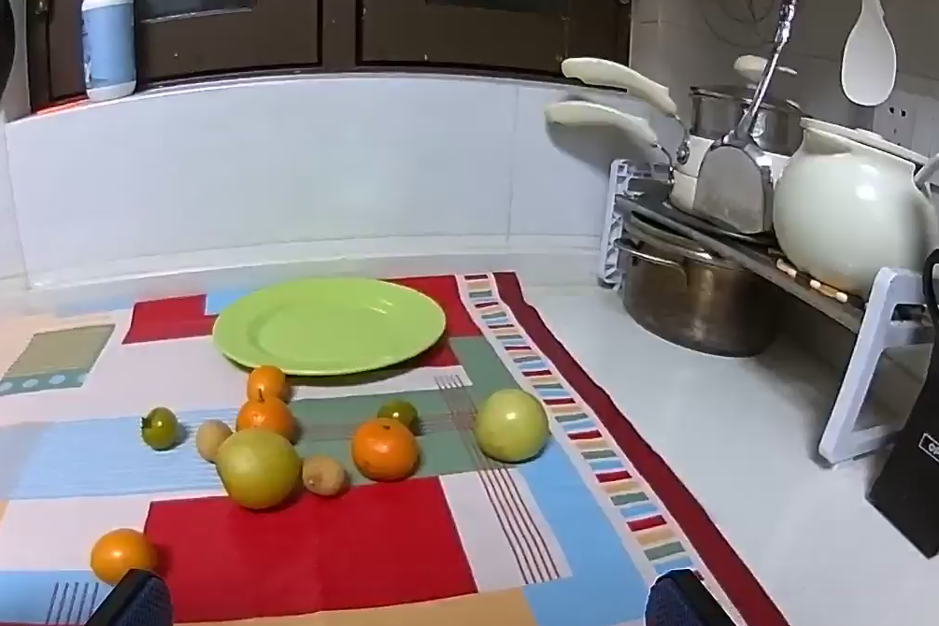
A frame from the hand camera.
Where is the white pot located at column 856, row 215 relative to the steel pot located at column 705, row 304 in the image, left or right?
right

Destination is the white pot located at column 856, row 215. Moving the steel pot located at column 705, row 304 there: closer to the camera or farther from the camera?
closer

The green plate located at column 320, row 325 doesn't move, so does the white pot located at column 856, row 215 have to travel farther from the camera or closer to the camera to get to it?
farther

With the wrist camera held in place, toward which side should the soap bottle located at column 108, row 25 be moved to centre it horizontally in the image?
right

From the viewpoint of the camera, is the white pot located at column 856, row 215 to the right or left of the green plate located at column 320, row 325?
right

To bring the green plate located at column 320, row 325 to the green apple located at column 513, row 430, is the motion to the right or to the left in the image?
right

